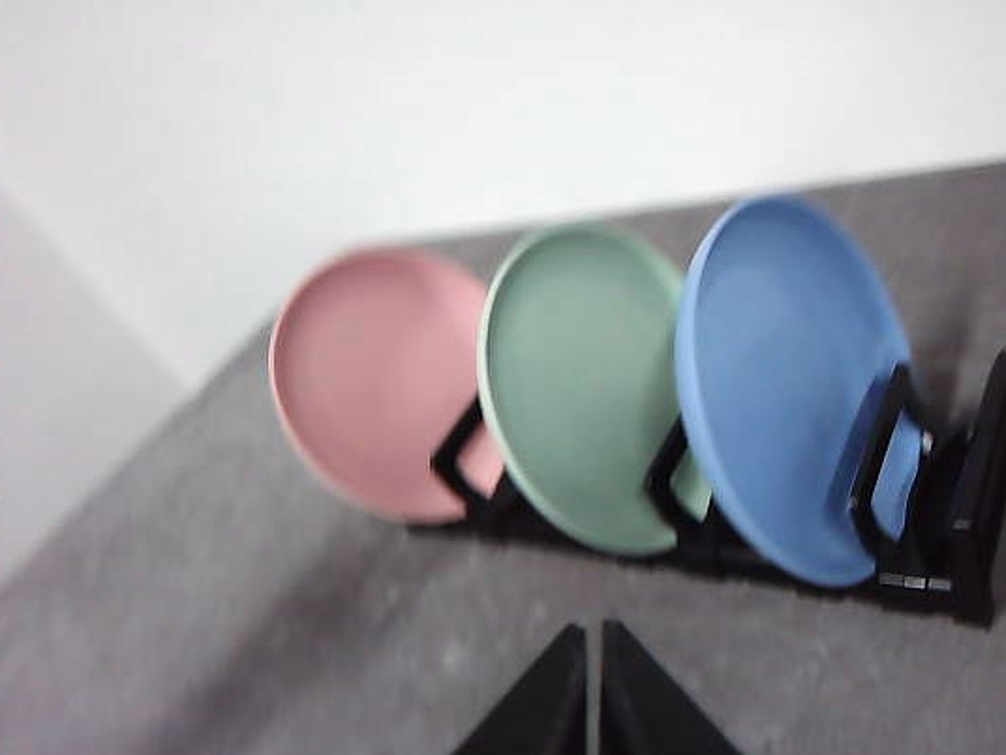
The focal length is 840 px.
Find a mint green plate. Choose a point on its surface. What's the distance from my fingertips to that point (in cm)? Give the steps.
Where the fingertips would meet: pixel (595, 651), depth ~ 12.3 cm
Mint green plate: pixel (577, 365), depth ~ 49.6 cm
Forward = object depth - fingertip depth = 49.6 - 12.3 = 37.3 cm
Right of the fingertips ~ -0.8 cm
Down from the fingertips ~ -7.8 cm
Distance = sqrt(forward**2 + right**2 + down**2) = sqrt(37.3**2 + (-0.8)**2 + (-7.8)**2) = 38.1 cm
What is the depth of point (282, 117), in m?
0.973
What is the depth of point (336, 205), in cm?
104.6
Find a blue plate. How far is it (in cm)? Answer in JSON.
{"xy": [789, 337], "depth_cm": 45.7}
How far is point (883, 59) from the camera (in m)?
0.657
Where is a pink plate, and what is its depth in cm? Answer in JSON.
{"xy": [372, 346], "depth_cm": 60.3}
